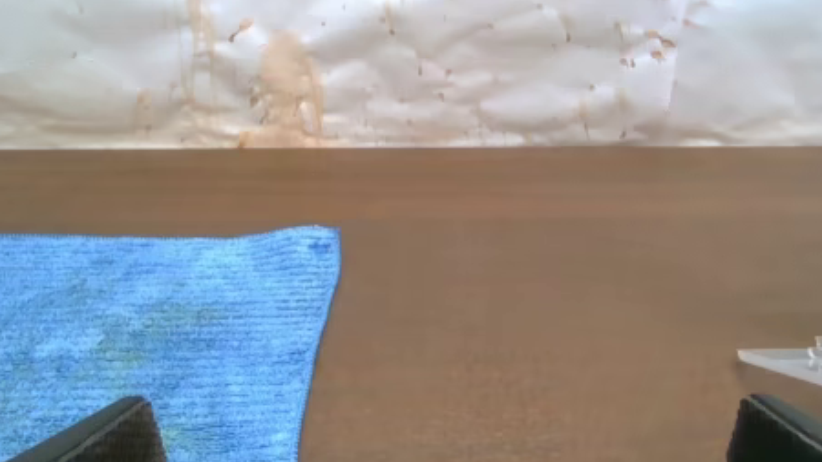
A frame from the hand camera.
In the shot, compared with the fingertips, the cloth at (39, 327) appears higher.
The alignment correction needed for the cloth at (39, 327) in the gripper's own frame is 25.8 cm to the left and 15.2 cm down.
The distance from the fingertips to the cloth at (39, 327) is 36.5 cm.
